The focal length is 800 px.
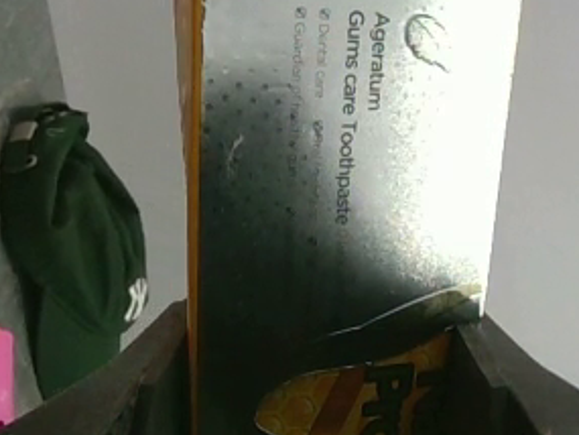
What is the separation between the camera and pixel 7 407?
0.50 metres

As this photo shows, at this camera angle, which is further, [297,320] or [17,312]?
[17,312]

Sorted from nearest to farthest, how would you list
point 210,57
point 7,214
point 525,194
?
point 210,57, point 7,214, point 525,194

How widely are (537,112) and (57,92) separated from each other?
1.545 feet

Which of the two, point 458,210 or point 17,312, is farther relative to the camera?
point 17,312

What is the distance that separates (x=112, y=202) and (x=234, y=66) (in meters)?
0.60

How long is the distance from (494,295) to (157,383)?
0.77 m

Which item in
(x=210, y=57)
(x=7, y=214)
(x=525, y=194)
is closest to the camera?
(x=210, y=57)

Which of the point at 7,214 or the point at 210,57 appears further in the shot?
the point at 7,214

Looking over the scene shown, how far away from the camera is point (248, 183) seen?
0.11 metres

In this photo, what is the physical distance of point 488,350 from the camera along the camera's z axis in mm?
112

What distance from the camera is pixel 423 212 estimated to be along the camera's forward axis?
0.12 meters

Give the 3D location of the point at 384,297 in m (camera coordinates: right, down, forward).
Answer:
(0.014, 0.012, 0.118)

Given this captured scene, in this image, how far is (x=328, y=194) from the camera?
11.2cm

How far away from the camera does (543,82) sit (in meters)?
0.79

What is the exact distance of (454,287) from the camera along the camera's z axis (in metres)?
0.12

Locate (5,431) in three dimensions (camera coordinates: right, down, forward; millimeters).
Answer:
(-31, 23, 88)

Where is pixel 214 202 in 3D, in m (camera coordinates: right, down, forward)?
(-0.010, -0.002, 0.111)

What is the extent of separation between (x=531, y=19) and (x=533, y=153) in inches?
5.29

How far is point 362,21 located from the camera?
4.19 inches

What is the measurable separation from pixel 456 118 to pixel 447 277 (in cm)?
2.4

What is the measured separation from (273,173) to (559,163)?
2.461ft

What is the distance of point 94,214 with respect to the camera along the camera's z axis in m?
0.65
